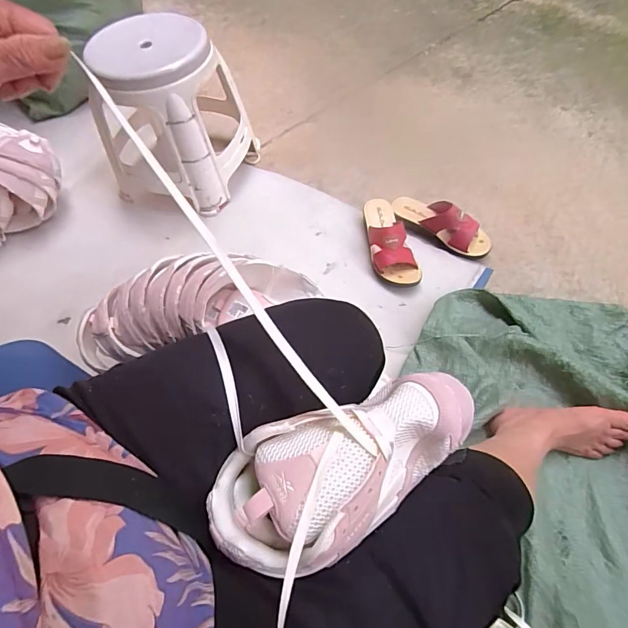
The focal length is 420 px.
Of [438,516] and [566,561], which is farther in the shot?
[566,561]

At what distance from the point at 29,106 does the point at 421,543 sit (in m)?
1.443

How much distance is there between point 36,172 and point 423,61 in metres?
1.121

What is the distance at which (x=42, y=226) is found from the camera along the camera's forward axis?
3.283 ft

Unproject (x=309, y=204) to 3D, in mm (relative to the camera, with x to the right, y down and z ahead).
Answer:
(-10, -259, 980)

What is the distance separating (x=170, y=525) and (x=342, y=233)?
73.0 centimetres

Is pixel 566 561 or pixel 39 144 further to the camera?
pixel 39 144

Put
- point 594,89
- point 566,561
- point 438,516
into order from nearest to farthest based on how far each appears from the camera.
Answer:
1. point 438,516
2. point 566,561
3. point 594,89

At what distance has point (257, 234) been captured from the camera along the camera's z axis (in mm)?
952

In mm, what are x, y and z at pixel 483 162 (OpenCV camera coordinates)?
(415, -371, 1019)

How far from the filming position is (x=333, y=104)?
3.796 ft

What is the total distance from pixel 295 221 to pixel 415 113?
513 millimetres

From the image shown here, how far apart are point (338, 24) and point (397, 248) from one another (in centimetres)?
102.6

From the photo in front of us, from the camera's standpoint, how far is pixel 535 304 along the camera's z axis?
0.796m

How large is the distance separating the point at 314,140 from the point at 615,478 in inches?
38.42

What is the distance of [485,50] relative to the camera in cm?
129.0

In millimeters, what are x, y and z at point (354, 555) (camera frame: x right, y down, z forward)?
(31, 186, 320)

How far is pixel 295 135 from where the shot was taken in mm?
1122

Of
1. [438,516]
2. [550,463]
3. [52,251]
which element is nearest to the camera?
[438,516]

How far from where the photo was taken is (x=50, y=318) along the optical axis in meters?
0.864

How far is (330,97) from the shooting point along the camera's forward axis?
1.166 meters

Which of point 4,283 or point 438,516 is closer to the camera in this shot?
point 438,516

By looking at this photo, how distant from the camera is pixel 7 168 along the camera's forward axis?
87.9cm
